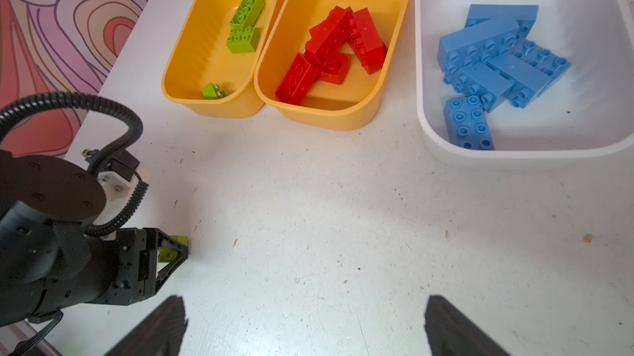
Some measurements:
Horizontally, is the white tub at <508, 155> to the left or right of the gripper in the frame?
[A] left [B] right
B
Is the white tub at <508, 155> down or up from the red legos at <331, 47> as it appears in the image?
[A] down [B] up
A
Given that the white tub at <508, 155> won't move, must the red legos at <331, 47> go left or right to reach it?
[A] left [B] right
B
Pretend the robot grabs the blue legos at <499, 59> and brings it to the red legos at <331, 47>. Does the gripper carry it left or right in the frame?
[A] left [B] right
A
